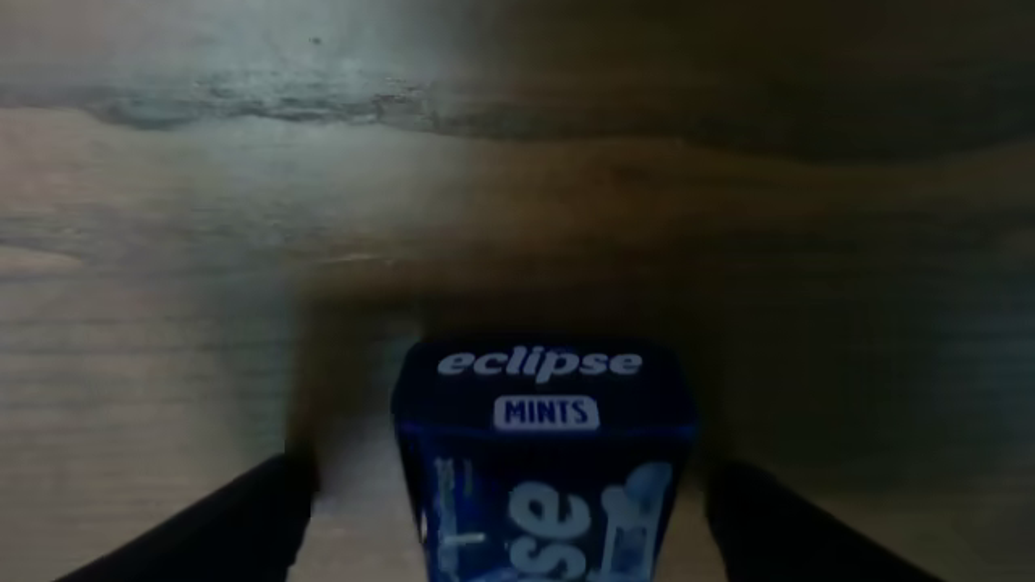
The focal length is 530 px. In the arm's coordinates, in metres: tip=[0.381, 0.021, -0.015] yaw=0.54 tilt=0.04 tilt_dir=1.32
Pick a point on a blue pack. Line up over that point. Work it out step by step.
Blue pack: at (547, 421)
Spot straight below the gripper: (516, 458)
Error right in the image ~ 0.003 m
Error up in the image ~ 0.028 m
Image right, in the arm's axes = (cos(yaw), sin(yaw)) = (cos(0.54), sin(0.54)) = (0.858, 0.514)
Image up, in the arm's axes = (-sin(yaw), cos(yaw)) = (-0.514, 0.858)
Move = error right * image right + error up * image up = 0.003 * (0.858, 0.514) + 0.028 * (-0.514, 0.858) = (-0.012, 0.026) m
New position = tip + move = (0.381, 0.021) + (-0.012, 0.026) = (0.369, 0.047) m
Length of the move = sqrt((-0.012)**2 + 0.026**2) = 0.029 m
Lined up before moving (within 0.02 m)? 0.029 >= 0.02, so no
